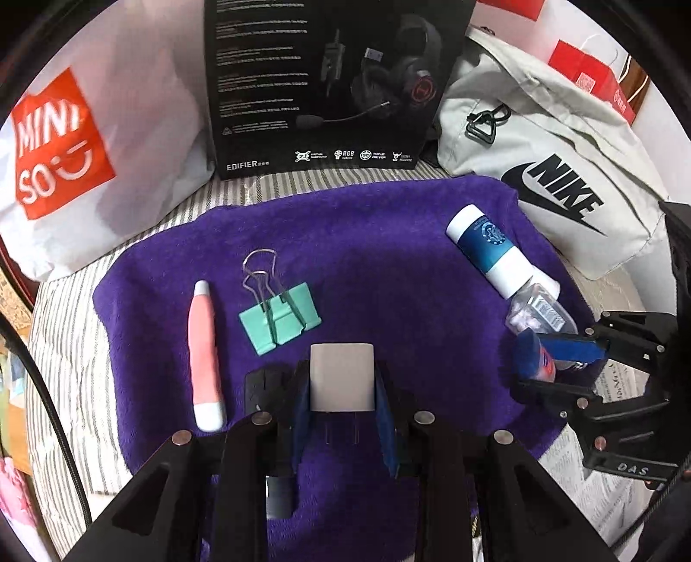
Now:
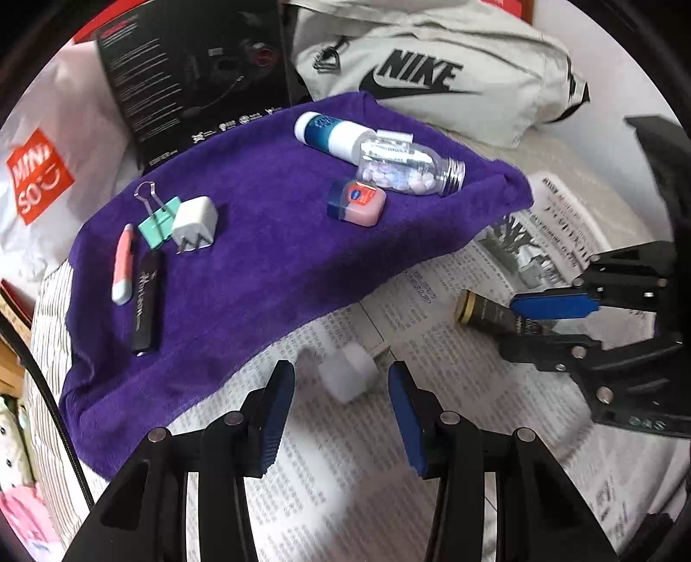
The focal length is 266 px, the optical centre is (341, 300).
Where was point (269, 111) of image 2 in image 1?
[396, 157]
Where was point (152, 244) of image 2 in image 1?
[259, 349]
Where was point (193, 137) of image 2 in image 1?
[297, 154]
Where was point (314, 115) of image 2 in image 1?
[479, 215]
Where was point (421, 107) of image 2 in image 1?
[551, 224]
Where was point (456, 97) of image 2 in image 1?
[584, 229]
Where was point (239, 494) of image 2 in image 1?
on the gripper
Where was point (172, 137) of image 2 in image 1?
[267, 142]
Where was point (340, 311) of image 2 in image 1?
hidden
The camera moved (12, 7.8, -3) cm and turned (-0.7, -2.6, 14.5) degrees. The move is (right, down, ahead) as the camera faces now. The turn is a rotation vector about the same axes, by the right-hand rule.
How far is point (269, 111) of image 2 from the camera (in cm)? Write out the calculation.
Match in image 1: (396, 157)
Lens distortion: too large to triangulate
Depth by eye ~ 26.8 cm
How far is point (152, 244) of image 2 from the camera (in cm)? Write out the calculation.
Match in image 1: (259, 349)
Lens distortion: too large to triangulate
Depth by eye ~ 17.0 cm
